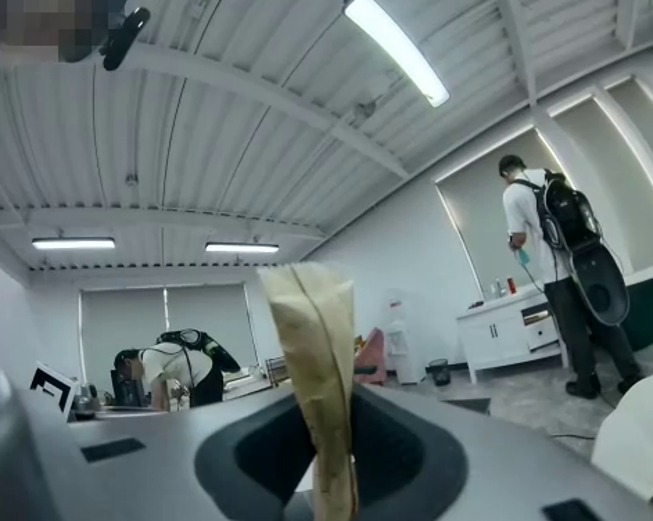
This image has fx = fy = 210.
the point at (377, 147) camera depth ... 2.40 m.
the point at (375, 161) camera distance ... 2.73 m.
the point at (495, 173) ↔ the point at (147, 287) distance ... 6.37 m.
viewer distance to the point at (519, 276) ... 1.95 m.
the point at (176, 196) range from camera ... 2.33 m.
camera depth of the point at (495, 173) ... 2.20 m.
